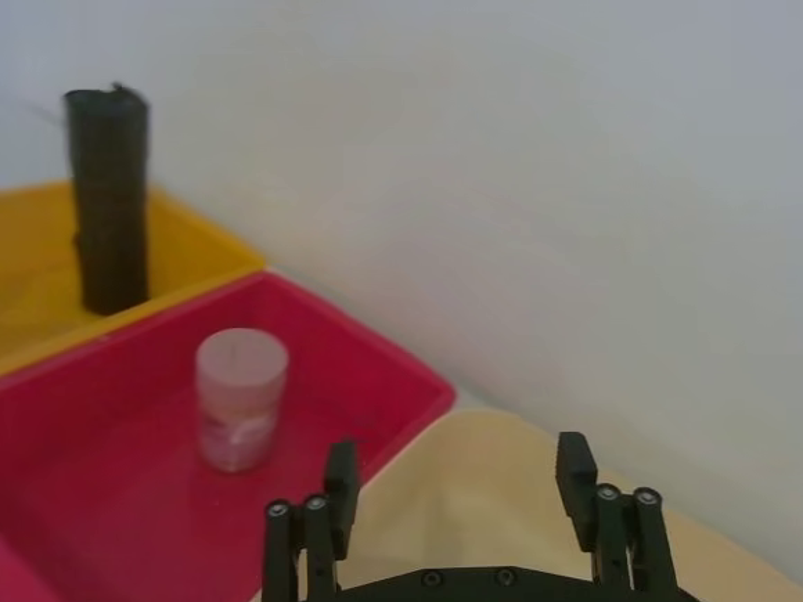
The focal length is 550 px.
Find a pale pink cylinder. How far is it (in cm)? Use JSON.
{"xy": [240, 360], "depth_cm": 31.0}
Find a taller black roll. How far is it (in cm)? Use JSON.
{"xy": [107, 121], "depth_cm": 33.4}
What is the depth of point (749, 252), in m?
0.335
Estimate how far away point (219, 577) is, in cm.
29.2
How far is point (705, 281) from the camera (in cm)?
35.4
